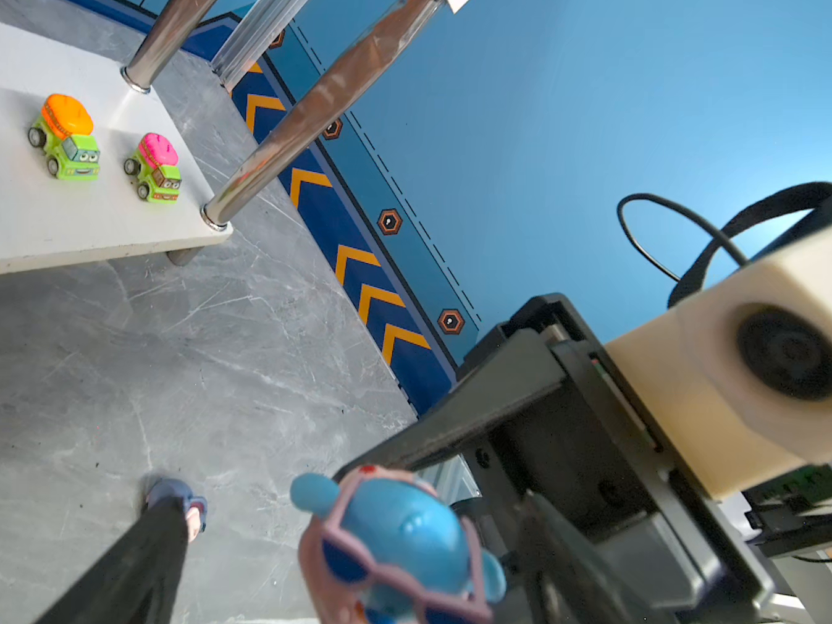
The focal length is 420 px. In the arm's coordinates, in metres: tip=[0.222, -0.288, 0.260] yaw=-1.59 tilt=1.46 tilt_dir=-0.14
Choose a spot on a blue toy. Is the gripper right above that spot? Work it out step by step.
Blue toy: at (377, 555)
Spot straight below the gripper: (355, 516)
Gap right in the picture ≈ -0.003 m
Gap up in the picture ≈ -0.010 m
Picture right, in the arm's axes = (cos(yaw), sin(yaw)) = (cos(-1.59), sin(-1.59)) = (-0.019, -1.000)
Picture up, in the arm's axes = (-sin(yaw), cos(yaw)) = (1.000, -0.019)
Move = gap right × picture right + gap up × picture up = -0.003 × (-0.019, -1.000) + (-0.010) × (1.000, -0.019) = (-0.010, 0.003) m
Target = tip + move = (0.222, -0.288) + (-0.010, 0.003) = (0.212, -0.285) m
Distance to move = √((-0.010)² + 0.003²) = 0.010 m
Lined up (within 0.02 m)? 0.010 < 0.02, so yes
